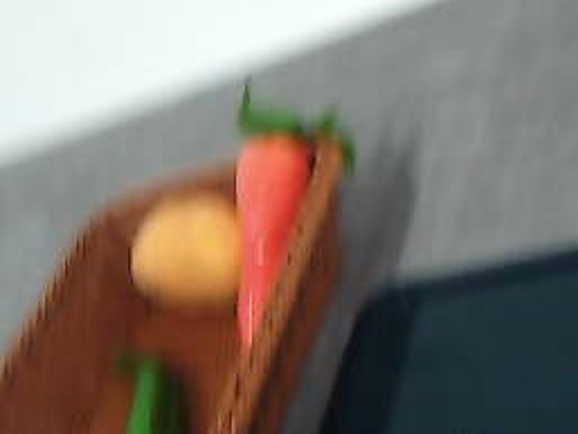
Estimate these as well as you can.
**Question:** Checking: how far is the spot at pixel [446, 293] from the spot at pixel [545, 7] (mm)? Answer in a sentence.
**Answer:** The distance from the spot at pixel [446, 293] to the spot at pixel [545, 7] is 262 millimetres.

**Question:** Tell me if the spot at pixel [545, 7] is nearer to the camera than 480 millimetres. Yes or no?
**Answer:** No

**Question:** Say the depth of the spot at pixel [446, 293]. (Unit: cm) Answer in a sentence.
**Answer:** The camera sees the spot at pixel [446, 293] at a depth of 50.1 centimetres.

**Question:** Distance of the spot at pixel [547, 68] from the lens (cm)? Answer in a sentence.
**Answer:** The camera is separated from the spot at pixel [547, 68] by 61.3 centimetres.

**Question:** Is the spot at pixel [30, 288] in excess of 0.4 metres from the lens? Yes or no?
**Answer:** Yes

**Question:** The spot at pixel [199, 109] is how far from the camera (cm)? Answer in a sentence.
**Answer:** In this image, the depth of the spot at pixel [199, 109] is roughly 86.1 centimetres.

